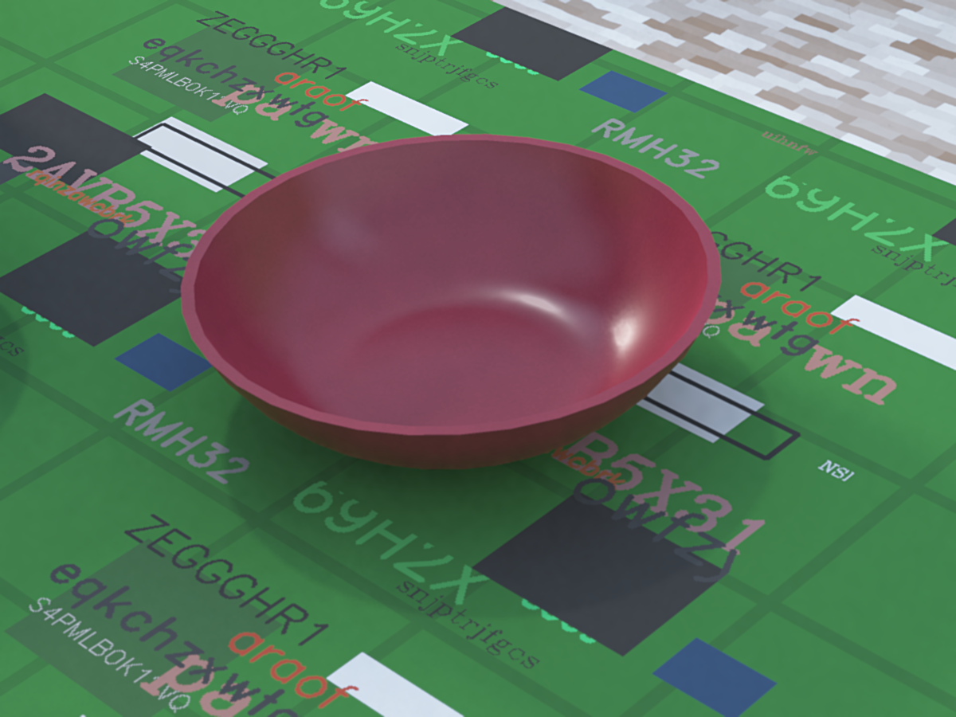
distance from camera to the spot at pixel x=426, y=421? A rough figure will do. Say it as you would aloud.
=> fifty-six centimetres
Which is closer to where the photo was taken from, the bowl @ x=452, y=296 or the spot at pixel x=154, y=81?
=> the bowl @ x=452, y=296
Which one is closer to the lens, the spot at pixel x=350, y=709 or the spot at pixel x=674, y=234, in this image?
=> the spot at pixel x=350, y=709
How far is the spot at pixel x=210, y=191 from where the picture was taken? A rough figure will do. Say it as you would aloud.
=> sixty-six centimetres
